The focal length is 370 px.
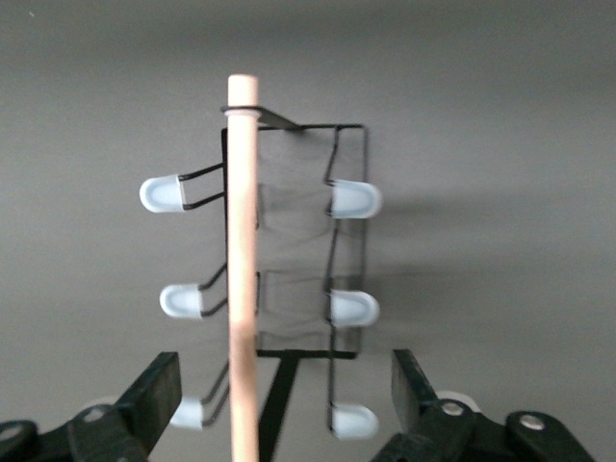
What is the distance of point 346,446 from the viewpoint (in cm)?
39.8

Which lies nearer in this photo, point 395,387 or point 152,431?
point 152,431

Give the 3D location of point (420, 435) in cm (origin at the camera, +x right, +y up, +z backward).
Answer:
(2.6, -4.9, -9.0)

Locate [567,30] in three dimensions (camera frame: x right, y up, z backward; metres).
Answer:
(0.212, 0.169, -0.306)

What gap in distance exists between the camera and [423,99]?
12.86 inches

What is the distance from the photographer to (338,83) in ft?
1.086

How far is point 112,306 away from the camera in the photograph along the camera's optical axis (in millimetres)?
396

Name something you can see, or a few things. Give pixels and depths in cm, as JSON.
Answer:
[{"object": "holder", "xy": [346, 249], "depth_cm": 35.9}, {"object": "rod", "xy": [242, 269], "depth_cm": 18.5}]

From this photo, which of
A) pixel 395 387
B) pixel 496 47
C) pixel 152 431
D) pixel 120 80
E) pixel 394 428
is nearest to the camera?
pixel 152 431

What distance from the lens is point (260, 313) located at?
1.247 feet

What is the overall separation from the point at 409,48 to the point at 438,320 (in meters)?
0.251

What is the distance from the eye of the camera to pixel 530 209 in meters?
0.334

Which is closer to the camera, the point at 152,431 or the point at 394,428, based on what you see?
the point at 152,431

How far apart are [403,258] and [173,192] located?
227 millimetres

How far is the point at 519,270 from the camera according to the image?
1.134 feet

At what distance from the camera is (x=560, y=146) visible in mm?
322

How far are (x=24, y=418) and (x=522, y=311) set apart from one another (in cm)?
56.1

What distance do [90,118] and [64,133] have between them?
0.033 meters
